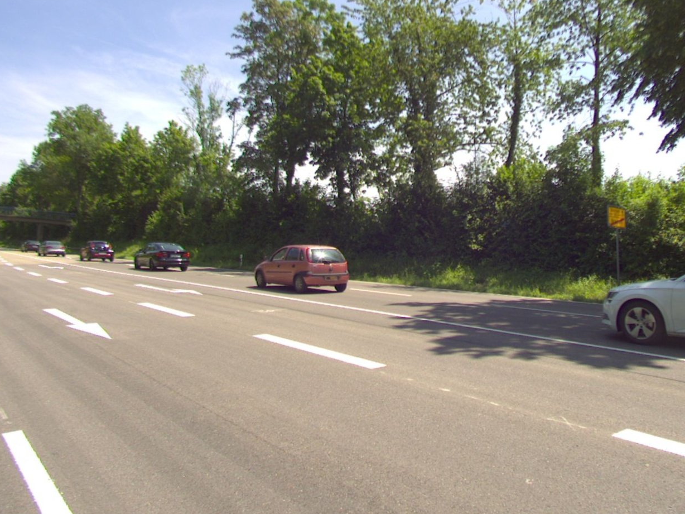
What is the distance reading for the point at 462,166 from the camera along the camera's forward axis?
1115 inches

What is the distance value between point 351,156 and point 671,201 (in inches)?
854

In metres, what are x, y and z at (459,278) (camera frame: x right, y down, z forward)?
(5.22, 0.96, 24.54)

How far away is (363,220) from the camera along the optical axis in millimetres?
33602

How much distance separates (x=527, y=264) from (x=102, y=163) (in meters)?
60.7

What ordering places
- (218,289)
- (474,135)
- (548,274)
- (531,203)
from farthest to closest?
(474,135), (531,203), (548,274), (218,289)

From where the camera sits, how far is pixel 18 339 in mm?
9224

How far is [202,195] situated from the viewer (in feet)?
181

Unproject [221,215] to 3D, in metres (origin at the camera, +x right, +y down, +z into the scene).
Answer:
(-10.62, -3.61, 50.47)

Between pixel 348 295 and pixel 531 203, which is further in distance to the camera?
pixel 531 203

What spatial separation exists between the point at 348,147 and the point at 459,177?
8521mm

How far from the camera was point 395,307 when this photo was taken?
1333 cm

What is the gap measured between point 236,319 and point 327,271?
455 centimetres

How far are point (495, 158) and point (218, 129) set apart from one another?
32.2 metres

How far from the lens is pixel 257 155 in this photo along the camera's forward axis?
44.1 m

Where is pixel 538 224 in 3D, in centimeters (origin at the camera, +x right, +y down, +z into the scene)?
(841, -137, 2319)

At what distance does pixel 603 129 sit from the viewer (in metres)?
19.4

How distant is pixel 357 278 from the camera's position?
611 inches

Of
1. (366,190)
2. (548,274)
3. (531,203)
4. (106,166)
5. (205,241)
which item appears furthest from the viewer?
(106,166)

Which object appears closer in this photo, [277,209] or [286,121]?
[286,121]

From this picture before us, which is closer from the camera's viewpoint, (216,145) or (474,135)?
(474,135)

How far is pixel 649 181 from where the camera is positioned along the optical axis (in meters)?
22.5

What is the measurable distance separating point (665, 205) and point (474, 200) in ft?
30.3
